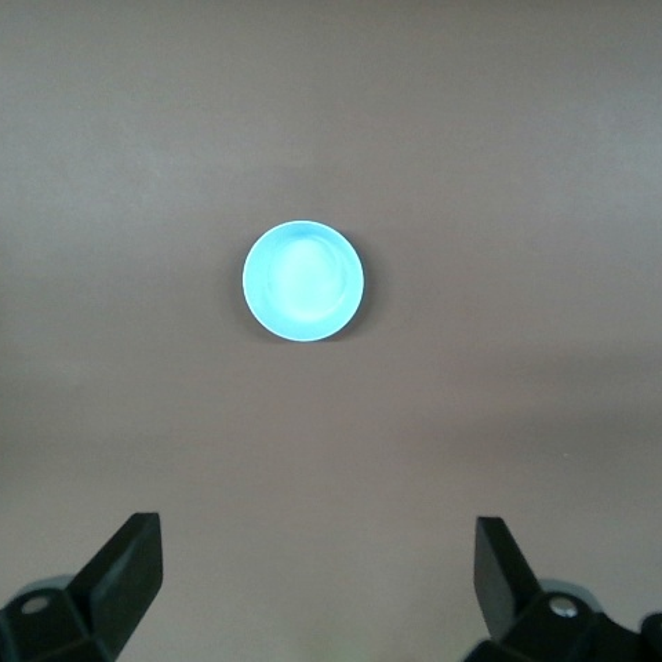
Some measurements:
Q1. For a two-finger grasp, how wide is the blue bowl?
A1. About 12.3 cm

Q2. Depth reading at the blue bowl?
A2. About 56.8 cm

